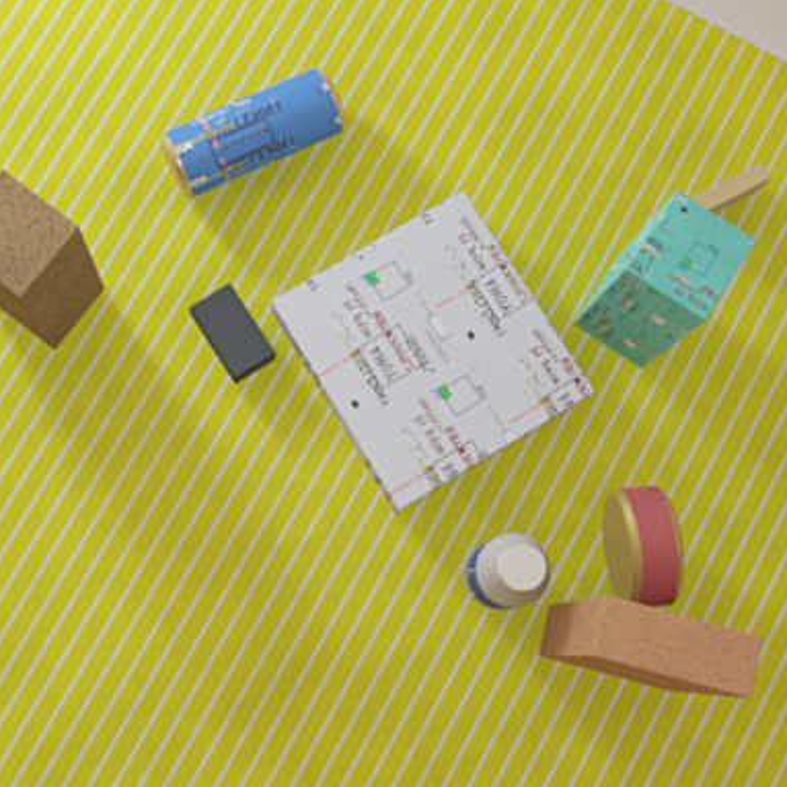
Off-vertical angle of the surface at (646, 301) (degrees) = 0 deg
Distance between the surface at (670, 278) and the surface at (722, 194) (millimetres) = 174 millimeters
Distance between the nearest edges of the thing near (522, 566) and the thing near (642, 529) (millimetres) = 54 millimeters
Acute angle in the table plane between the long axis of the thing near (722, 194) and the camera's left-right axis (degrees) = 28 deg
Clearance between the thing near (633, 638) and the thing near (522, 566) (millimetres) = 17 millimeters
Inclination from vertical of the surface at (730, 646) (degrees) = 90 deg
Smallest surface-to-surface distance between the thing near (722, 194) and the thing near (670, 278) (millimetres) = 43 millimeters
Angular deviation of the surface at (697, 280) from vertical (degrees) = 90 deg
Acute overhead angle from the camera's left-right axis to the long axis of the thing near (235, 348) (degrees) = 57 deg
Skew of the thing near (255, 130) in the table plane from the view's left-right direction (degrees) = 26 deg
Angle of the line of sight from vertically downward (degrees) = 12 deg
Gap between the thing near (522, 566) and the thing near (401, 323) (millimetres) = 52 millimeters
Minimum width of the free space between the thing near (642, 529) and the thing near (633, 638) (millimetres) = 8 millimeters
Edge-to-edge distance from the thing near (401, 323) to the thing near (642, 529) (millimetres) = 66 millimeters
